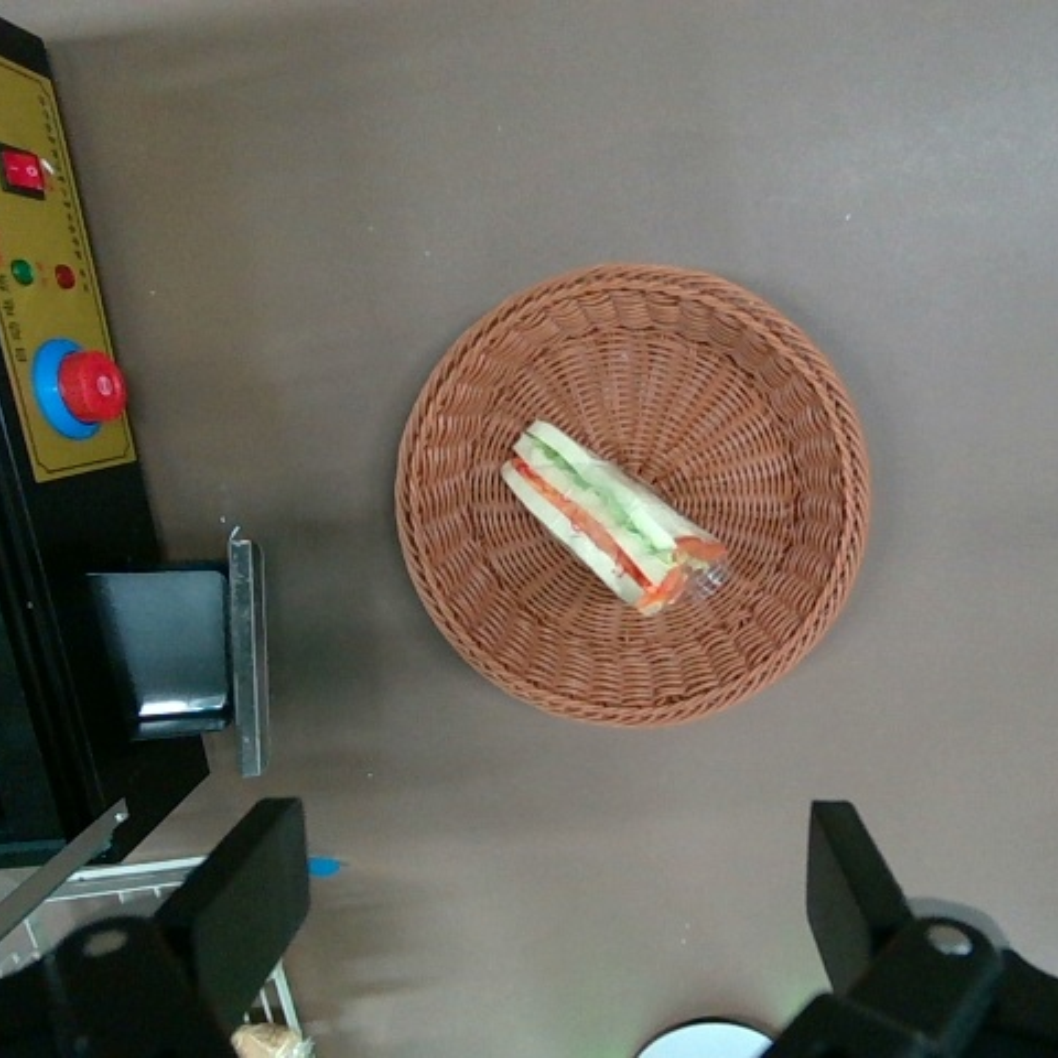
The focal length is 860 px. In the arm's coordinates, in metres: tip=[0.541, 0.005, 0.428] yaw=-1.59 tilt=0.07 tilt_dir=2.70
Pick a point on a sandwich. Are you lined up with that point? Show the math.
Sandwich: at (609, 516)
Spot straight below the gripper: (619, 495)
Offset right in the image ≈ -0.007 m
Offset up in the image ≈ -0.012 m
Image right, in the arm's axes = (cos(yaw), sin(yaw)) = (cos(-1.59), sin(-1.59)) = (-0.019, -1.000)
Image up, in the arm's axes = (-sin(yaw), cos(yaw)) = (1.000, -0.019)
Move = offset right · image right + offset up · image up = -0.007 · (-0.019, -1.000) + (-0.012) · (1.000, -0.019) = (-0.012, 0.007) m
Goal = tip + move = (0.541, 0.005) + (-0.012, 0.007) = (0.529, 0.012) m
Distance to move = √((-0.012)² + 0.007²) = 0.014 m
Lined up (within 0.02 m)? 0.014 < 0.02, so yes
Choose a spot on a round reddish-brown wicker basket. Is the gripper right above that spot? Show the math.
Round reddish-brown wicker basket: at (757, 375)
Spot straight below the gripper: (619, 495)
Offset right in the image ≈ 0.086 m
Offset up in the image ≈ 0.064 m
Image right, in the arm's axes = (cos(yaw), sin(yaw)) = (cos(-1.59), sin(-1.59)) = (-0.019, -1.000)
Image up, in the arm's axes = (-sin(yaw), cos(yaw)) = (1.000, -0.019)
Move = offset right · image right + offset up · image up = 0.086 · (-0.019, -1.000) + 0.064 · (1.000, -0.019) = (0.062, -0.087) m
Goal = tip + move = (0.541, 0.005) + (0.062, -0.087) = (0.603, -0.082) m
Distance to move = √(0.062² + (-0.087)²) = 0.107 m
Lined up (within 0.02 m)? 0.107 ≥ 0.02, so no
